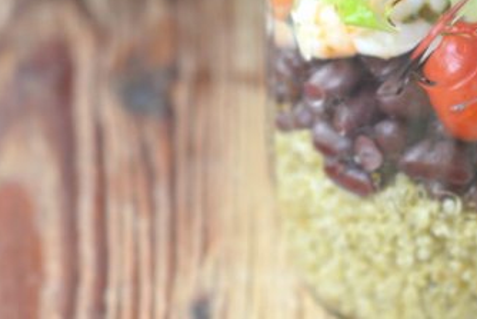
For this image, is the red cherry tomato seen at <469, 80> less than 30 centimetres away from the camera? (Y/N)
N.

For this image, is the cooked shrimp seen at <362, 39> less than 85 centimetres away from the camera? (Y/N)
Y.

For this image, is point <442, 87> less than 34 centimetres away from the camera? (Y/N)
N.

For this image, is point <226, 43> less than 40 centimetres away from the camera? (Y/N)
N.

For this image, is point <179, 155> less than 100 centimetres away from the camera? (Y/N)
Y.

For this image, is point <179, 25> less than 40 centimetres away from the camera? (Y/N)
N.

